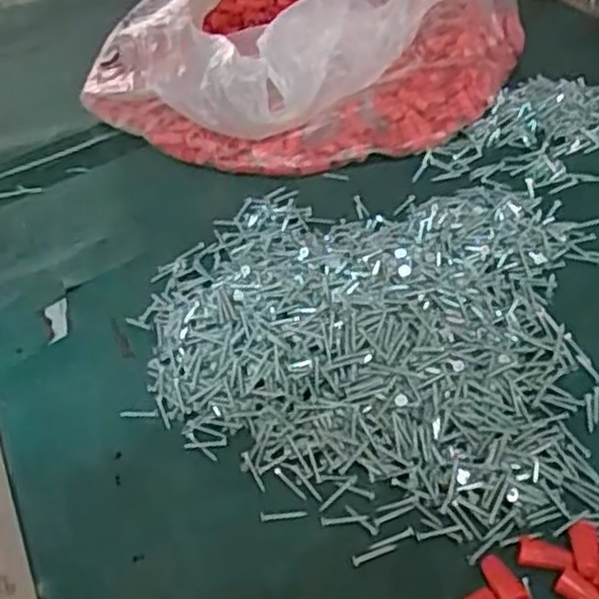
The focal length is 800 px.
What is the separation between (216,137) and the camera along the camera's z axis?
1.883 feet

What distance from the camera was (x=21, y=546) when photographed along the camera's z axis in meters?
0.363

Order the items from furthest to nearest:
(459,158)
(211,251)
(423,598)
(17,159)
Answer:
(17,159) → (459,158) → (211,251) → (423,598)

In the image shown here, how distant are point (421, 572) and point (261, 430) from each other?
10.3 centimetres

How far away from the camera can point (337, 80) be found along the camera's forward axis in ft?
1.822

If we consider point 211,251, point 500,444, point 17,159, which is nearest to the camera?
point 500,444

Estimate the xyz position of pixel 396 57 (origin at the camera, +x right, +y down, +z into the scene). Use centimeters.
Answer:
(7.0, -17.6, 57.9)

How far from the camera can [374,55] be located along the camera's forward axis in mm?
568

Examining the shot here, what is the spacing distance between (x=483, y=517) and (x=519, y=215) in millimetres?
214

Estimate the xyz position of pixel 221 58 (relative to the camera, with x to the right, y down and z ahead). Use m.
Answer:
(-0.052, -0.160, 0.527)

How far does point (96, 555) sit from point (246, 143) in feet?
1.030

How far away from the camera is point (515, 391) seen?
393 millimetres

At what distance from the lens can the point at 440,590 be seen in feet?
1.074

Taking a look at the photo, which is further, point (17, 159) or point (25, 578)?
point (17, 159)

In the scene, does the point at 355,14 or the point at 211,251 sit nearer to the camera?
the point at 211,251

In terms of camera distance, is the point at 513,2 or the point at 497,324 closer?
the point at 497,324

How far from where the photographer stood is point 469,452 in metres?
0.366

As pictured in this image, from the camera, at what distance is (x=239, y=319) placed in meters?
0.424

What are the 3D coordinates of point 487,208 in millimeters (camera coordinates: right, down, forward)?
(117, -57, 499)

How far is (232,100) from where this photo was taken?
502mm

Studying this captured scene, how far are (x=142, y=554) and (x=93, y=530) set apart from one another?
0.029 metres

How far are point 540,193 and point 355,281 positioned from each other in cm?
17.7

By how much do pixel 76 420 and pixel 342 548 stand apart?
6.33 inches
